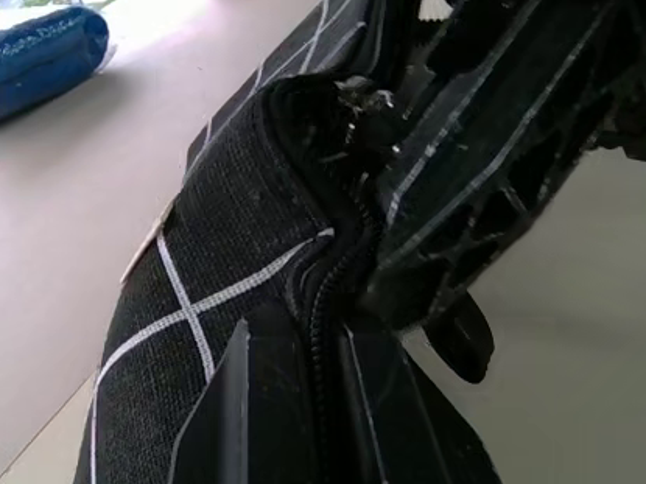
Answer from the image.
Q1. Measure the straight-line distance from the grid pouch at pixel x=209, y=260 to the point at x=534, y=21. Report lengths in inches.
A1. Straight line: 2.8 in.

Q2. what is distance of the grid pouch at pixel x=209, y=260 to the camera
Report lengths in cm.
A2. Looks like 11.7 cm.

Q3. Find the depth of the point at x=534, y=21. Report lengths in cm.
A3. Looks like 11.0 cm.

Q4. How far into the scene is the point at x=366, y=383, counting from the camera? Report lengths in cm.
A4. Roughly 7.4 cm from the viewpoint.

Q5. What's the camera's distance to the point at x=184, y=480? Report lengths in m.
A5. I'd estimate 0.063 m.

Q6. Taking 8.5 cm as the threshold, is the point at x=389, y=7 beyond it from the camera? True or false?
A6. True.

